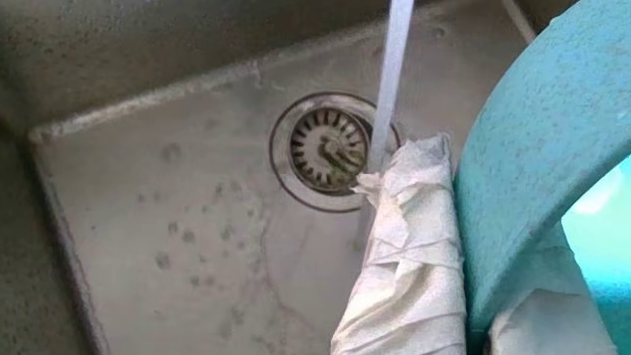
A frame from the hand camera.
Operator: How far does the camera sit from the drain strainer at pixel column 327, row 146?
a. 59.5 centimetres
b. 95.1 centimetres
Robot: a
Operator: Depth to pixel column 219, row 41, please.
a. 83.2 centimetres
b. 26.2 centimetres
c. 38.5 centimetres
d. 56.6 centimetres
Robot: d
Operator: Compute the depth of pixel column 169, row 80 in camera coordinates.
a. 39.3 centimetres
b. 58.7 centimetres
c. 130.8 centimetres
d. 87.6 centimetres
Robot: b
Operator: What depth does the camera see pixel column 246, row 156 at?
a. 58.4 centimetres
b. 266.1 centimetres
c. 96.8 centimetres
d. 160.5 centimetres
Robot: a
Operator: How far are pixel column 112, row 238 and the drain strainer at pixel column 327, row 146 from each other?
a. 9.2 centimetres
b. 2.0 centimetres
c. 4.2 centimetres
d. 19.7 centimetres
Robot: d
